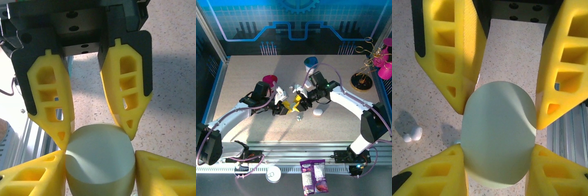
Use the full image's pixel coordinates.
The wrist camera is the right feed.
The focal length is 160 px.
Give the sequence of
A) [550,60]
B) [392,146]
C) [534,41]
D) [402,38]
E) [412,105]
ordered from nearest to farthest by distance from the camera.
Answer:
[550,60] → [392,146] → [412,105] → [402,38] → [534,41]

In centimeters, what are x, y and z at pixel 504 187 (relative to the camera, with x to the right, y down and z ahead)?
(0.8, 4.8, 8.5)

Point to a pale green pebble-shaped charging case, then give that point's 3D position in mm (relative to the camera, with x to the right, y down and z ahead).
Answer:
(499, 139), at (5, 21, 79)

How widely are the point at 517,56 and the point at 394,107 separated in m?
0.293

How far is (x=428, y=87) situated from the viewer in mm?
289

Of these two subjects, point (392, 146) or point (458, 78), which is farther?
point (392, 146)

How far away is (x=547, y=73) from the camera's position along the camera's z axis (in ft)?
0.231

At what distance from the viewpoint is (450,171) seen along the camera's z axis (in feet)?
0.208

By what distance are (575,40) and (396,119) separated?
26.1 cm

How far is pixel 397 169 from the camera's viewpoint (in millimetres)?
213

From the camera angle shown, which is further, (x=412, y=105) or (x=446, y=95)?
(x=412, y=105)

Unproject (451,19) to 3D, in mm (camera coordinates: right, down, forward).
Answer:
(-20, -40, 82)

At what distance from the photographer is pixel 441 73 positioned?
3.14 inches

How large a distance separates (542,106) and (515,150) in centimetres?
2.6

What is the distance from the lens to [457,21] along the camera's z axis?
2.78 inches

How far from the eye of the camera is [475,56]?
3.68 inches

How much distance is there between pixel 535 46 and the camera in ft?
1.478

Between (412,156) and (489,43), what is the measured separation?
0.302 meters
